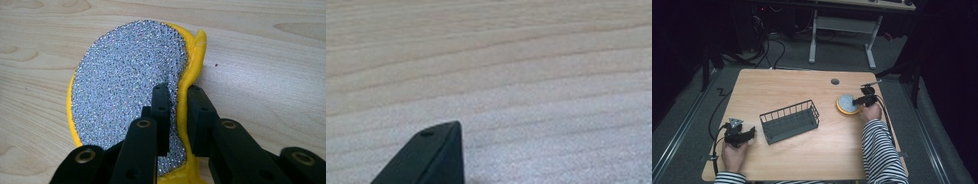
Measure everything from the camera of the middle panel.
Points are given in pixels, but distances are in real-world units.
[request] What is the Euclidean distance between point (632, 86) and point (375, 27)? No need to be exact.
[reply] 91 mm
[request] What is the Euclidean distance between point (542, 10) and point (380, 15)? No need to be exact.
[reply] 58 mm
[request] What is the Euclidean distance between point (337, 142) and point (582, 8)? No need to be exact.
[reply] 93 mm
